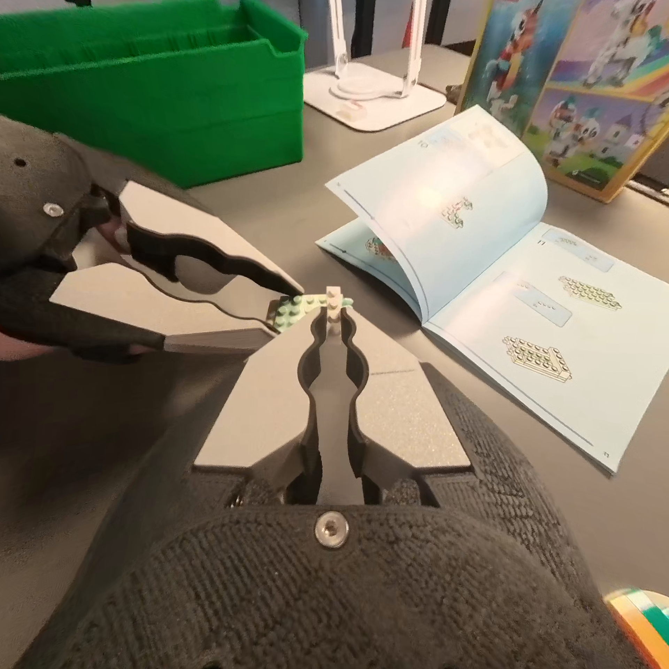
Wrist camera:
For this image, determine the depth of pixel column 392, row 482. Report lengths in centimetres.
6.9 cm

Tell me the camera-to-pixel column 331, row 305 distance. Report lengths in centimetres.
15.3 cm

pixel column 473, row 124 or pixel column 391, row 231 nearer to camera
Pixel column 391, row 231

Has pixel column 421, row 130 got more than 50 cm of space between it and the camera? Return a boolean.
False

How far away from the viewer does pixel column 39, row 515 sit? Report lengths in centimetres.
14.1 cm

